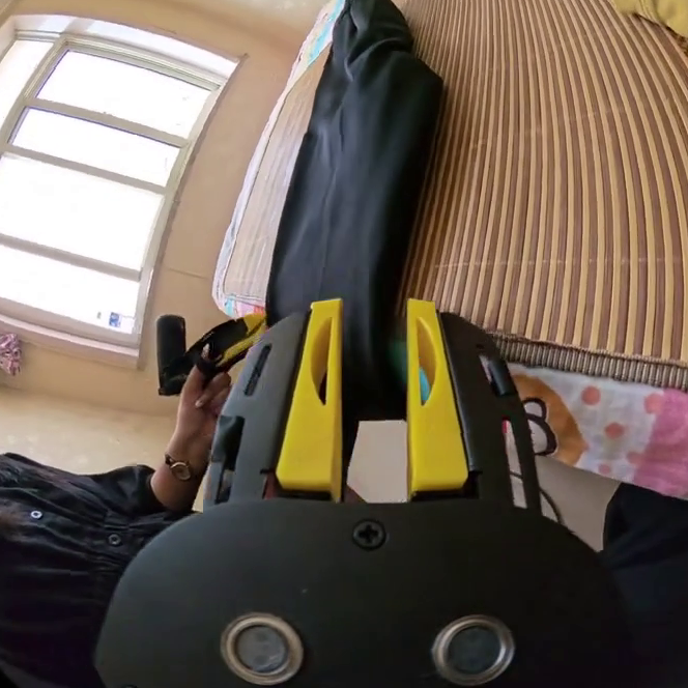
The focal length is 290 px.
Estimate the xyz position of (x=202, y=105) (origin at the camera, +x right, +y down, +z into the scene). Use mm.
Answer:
(-870, -1347, 1225)

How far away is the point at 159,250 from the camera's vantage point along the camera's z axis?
1.207 meters

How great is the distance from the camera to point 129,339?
1.234 meters

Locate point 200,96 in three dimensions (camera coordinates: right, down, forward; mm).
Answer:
(-892, -1403, 1203)

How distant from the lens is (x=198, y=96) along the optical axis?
3.930 ft

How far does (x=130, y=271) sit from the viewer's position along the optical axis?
122.2cm

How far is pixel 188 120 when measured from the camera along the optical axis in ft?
3.996

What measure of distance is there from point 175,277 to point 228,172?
0.586 metres

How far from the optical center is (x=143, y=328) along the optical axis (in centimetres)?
124.0

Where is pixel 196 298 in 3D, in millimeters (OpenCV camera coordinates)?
(-731, -206, 1329)

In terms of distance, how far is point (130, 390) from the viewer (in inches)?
48.94

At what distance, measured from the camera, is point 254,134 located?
1.251m

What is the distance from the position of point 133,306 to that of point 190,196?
0.617m

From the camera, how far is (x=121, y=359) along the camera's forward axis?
1190 mm

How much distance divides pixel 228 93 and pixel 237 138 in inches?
11.25
